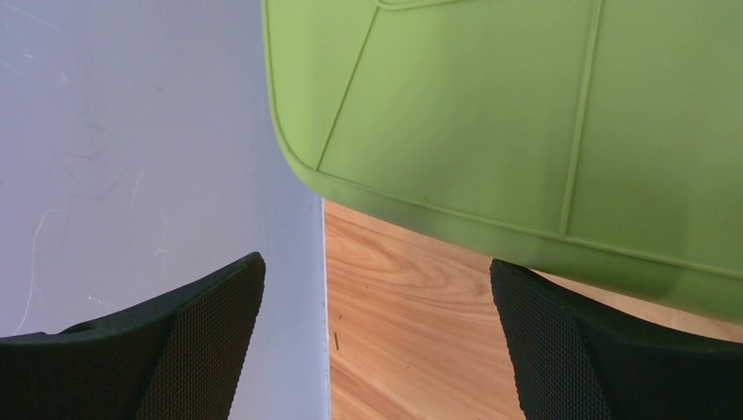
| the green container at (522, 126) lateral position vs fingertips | Right by 1.8 in |
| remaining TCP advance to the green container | 0.6 in |
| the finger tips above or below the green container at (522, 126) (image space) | Below |
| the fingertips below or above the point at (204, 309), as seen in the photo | Above |
